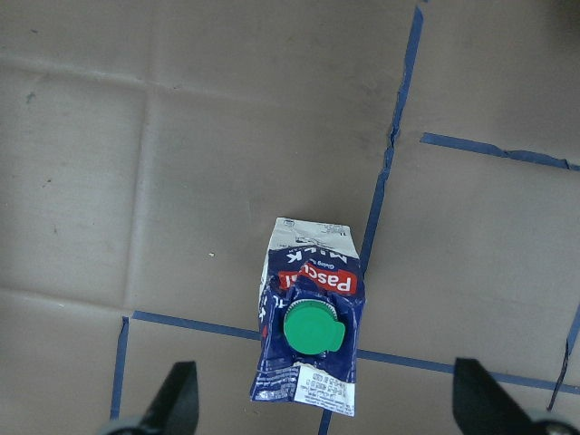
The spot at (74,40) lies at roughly 40 cm from the camera.
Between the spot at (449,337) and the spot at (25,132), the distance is 48 cm.
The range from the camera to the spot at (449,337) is 45 cm.
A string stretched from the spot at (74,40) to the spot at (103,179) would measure 13 cm.
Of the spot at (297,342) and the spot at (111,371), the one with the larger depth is the spot at (111,371).
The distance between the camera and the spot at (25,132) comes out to 42 cm.
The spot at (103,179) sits 42 cm from the camera.
